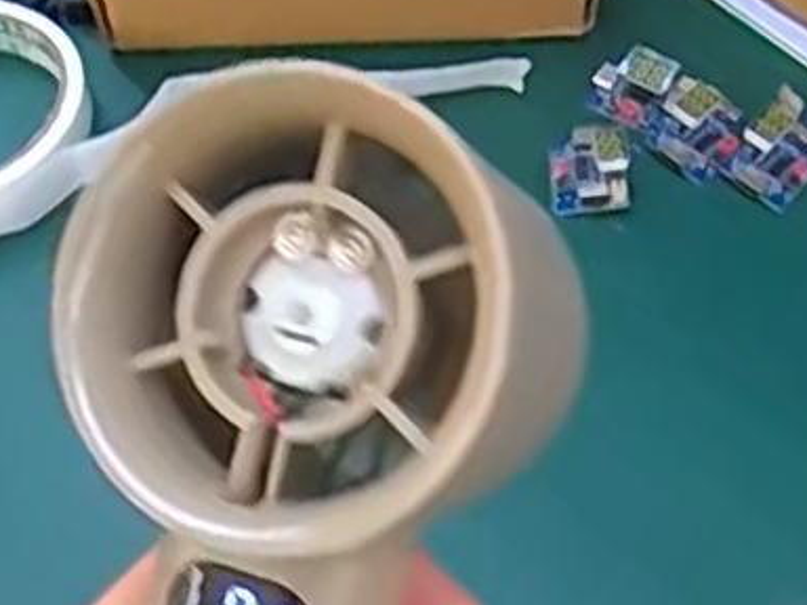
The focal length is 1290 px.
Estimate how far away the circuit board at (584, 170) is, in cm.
38.4
